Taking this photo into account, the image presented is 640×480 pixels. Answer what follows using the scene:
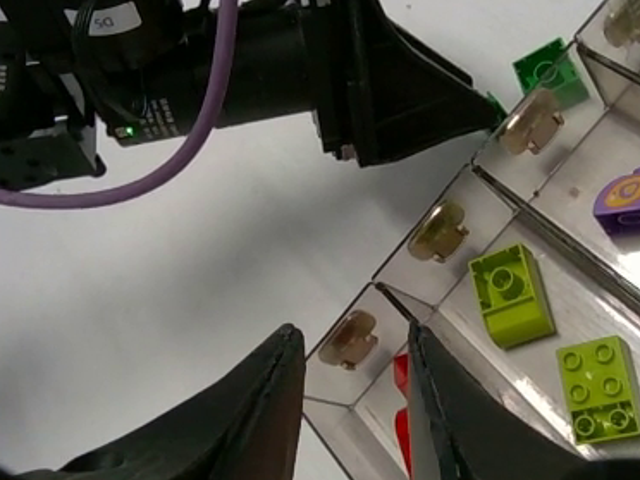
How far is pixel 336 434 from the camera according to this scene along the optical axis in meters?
0.384

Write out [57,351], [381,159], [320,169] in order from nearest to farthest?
[381,159], [320,169], [57,351]

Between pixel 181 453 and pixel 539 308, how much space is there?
290mm

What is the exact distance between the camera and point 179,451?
0.262 ft

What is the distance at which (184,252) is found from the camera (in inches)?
22.04

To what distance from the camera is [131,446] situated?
8.4 centimetres

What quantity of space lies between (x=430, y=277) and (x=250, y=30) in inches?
6.42

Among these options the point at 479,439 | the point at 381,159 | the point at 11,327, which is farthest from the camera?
the point at 11,327

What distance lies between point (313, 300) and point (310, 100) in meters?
0.157

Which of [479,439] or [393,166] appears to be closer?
[479,439]

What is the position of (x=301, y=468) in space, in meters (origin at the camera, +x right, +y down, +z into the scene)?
(-0.011, 0.144, 0.420)

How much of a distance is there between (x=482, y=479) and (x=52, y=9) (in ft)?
0.958

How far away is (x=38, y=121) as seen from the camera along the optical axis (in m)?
0.340

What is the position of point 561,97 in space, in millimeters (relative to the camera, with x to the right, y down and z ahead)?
(128, -76, 349)

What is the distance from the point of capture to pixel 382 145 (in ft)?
1.202

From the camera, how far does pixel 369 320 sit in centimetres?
37.6

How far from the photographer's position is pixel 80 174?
1.189 feet

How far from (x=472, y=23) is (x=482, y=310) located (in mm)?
213

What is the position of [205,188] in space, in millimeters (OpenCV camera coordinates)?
(-93, -42, 570)

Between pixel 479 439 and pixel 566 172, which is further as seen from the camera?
pixel 566 172

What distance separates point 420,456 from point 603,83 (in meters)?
0.303

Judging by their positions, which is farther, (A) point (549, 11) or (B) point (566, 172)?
(A) point (549, 11)

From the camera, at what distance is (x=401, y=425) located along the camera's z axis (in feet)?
1.198
